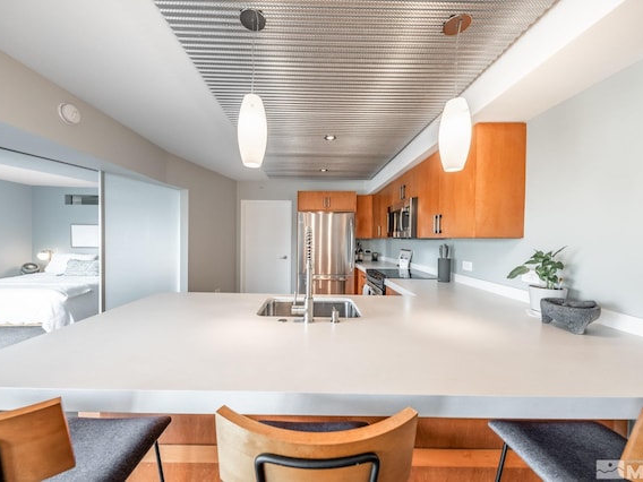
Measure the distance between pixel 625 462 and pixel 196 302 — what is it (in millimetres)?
1854

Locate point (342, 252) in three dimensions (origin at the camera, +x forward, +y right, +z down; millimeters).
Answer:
(4854, 329, 195)

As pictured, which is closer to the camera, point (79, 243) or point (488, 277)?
point (488, 277)

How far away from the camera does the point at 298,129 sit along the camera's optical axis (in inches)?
108

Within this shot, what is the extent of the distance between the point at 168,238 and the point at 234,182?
73.5 inches

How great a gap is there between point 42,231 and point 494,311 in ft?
25.3

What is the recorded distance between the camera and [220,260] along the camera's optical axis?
4851 mm

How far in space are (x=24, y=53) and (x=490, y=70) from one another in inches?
104

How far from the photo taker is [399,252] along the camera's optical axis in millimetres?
4582

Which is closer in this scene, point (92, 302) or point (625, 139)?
point (625, 139)

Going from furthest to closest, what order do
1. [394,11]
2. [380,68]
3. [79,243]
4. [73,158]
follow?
[79,243]
[73,158]
[380,68]
[394,11]

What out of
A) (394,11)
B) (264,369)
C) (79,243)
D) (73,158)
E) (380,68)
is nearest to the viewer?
(264,369)

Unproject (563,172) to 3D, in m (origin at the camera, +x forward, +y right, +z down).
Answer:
(1.76, 1.40, -0.40)

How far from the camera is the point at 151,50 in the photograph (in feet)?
5.11

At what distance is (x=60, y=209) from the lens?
5.79 metres

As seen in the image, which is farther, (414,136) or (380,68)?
(414,136)

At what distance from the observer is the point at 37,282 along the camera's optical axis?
13.9 ft

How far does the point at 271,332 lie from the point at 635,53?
1964mm

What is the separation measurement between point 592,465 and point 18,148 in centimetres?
344

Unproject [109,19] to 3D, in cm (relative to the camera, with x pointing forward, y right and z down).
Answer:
(134, -99, -103)

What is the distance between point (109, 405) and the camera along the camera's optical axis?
0.79 meters

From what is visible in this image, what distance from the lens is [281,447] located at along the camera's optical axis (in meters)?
0.55

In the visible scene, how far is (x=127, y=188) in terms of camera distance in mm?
3632
